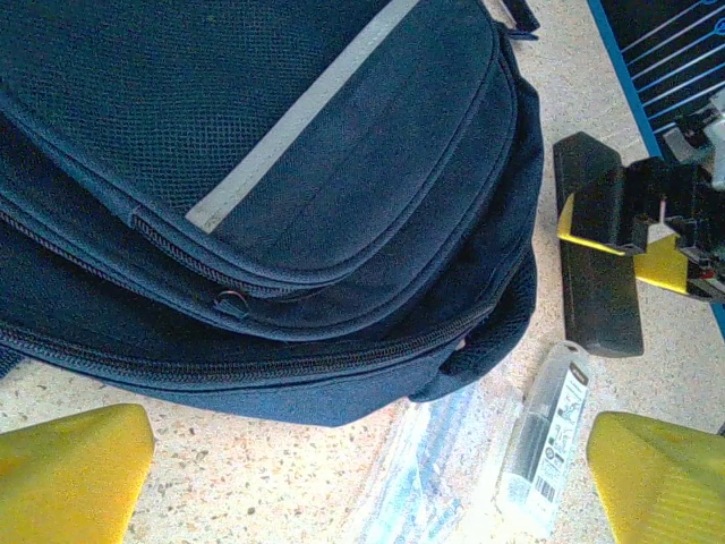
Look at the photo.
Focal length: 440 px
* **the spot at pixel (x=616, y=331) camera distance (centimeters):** 35.8
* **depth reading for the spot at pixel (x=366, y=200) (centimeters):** 17.4
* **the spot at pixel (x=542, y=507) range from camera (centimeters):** 28.9
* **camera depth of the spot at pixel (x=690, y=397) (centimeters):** 43.8
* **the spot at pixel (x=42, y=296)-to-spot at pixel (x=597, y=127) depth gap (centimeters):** 32.6
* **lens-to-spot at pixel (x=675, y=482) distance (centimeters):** 6.8
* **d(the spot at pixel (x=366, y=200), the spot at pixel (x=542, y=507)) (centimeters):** 24.7
